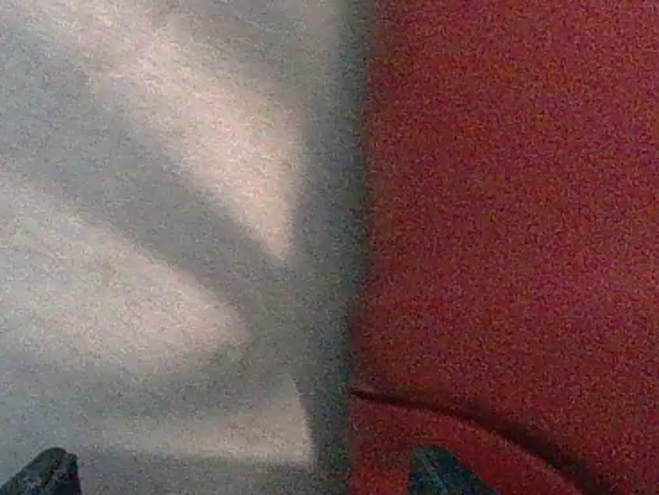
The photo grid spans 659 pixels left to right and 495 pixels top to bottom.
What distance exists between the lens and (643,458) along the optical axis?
91mm

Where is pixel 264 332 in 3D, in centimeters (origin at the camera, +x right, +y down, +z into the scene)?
(-1.2, 1.5, 12.5)

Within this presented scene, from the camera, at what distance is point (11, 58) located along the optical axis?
0.313 feet

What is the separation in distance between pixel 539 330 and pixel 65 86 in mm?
78

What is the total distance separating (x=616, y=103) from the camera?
0.106m

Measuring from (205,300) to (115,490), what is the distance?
0.041 meters

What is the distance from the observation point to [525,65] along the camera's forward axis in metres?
0.115

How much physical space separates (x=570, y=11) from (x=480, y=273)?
42 mm

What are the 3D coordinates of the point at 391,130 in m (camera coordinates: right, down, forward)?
(0.011, -0.021, 0.128)

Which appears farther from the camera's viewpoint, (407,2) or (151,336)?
(407,2)

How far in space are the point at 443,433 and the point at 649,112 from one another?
0.179ft

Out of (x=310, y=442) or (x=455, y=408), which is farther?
(x=310, y=442)

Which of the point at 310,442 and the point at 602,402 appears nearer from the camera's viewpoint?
the point at 602,402

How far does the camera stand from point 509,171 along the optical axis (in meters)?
0.112

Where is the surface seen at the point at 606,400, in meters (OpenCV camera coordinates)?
(0.035, 0.020, 0.095)

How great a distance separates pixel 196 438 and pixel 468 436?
0.141ft

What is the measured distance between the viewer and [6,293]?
9.3cm

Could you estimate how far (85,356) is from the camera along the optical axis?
0.330ft

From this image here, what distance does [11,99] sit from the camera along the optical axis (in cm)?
9.5

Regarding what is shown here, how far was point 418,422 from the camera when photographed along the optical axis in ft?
0.369

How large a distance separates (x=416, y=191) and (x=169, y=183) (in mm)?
42
